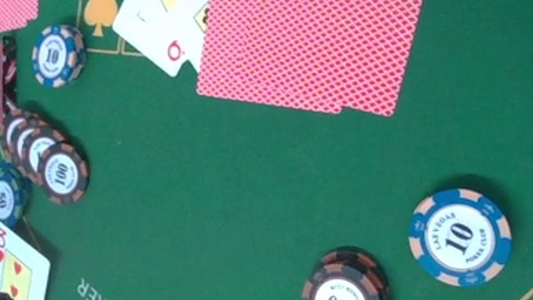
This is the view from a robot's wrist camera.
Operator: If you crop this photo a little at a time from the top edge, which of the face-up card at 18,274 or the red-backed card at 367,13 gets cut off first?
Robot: the red-backed card
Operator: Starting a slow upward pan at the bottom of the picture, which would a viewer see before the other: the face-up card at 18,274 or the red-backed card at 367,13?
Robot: the face-up card
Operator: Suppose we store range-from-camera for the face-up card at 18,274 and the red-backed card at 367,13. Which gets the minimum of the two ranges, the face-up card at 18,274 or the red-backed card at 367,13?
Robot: the red-backed card
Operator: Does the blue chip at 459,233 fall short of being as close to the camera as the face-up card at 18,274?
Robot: no
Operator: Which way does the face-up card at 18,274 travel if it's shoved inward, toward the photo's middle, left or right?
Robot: right
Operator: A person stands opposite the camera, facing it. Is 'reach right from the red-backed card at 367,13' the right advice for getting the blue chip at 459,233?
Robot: no
